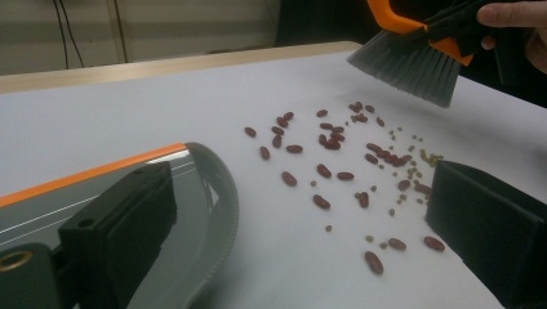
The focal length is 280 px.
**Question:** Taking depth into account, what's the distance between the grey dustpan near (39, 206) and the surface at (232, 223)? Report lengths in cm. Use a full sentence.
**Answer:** The grey dustpan near (39, 206) and the surface at (232, 223) are 13.4 cm apart.

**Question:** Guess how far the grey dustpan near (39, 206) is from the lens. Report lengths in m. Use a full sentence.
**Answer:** In camera coordinates, the grey dustpan near (39, 206) has a depth of 0.184 m.

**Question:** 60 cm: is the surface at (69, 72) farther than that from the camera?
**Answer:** no

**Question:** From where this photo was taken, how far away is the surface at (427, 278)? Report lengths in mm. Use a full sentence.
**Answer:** Looking through the camera, the surface at (427, 278) is about 189 mm away.

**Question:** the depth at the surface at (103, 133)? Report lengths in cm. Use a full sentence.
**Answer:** Relative to the camera, the surface at (103, 133) sits at a depth of 26.1 cm.

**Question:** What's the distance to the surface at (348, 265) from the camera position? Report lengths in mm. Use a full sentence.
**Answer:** Looking through the camera, the surface at (348, 265) is about 189 mm away.

